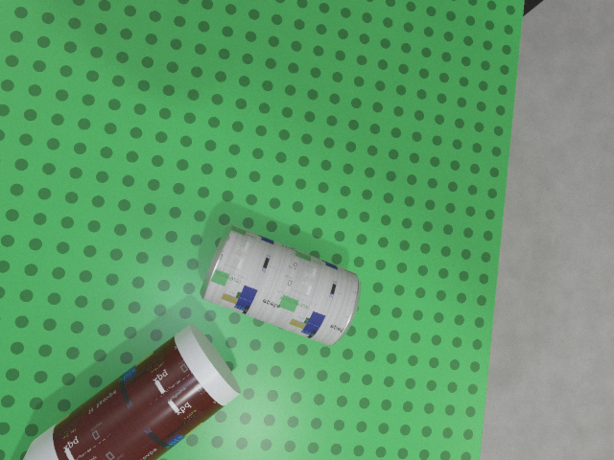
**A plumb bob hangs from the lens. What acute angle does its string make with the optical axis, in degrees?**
11

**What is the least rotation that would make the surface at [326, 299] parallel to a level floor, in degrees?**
6

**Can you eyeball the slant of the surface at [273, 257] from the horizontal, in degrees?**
36

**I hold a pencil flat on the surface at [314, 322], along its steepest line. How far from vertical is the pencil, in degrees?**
58

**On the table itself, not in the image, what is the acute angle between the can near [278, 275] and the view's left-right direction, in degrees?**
21

